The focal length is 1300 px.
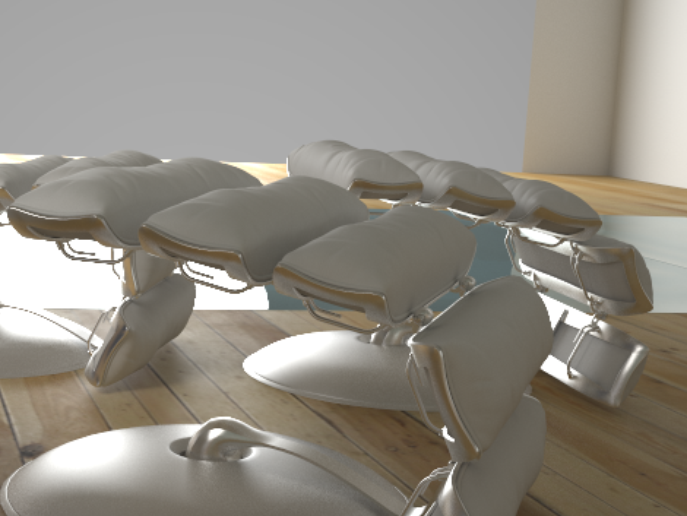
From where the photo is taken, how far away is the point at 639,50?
8856 mm

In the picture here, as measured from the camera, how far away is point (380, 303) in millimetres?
1337

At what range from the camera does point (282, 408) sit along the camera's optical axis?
221cm

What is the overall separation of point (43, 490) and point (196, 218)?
1.46ft

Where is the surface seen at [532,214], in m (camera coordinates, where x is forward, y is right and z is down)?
(2.26, 0.32, -0.08)

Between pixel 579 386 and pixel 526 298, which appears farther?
pixel 579 386

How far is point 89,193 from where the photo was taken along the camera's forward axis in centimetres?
143

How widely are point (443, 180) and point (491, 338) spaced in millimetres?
860

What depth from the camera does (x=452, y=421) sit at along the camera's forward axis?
1332mm

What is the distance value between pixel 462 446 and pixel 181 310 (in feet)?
4.20

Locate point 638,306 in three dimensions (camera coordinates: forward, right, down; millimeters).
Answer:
(2337, 509, 83)

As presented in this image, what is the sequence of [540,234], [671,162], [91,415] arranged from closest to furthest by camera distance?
[91,415], [540,234], [671,162]

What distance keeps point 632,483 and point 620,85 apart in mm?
7413

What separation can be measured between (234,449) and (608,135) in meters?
7.79

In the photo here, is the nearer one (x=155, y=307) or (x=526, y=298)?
(x=526, y=298)

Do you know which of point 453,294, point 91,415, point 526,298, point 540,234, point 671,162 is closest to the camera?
point 526,298

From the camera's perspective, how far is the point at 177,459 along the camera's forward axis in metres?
1.65

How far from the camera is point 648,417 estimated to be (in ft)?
7.73

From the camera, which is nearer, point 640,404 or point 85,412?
point 85,412

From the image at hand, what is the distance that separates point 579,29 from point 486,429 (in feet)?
26.0

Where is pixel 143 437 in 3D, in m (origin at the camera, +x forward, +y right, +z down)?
(1.75, -0.27, 0.25)

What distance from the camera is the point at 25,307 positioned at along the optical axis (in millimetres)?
2469

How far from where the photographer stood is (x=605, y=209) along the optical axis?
21.3 ft
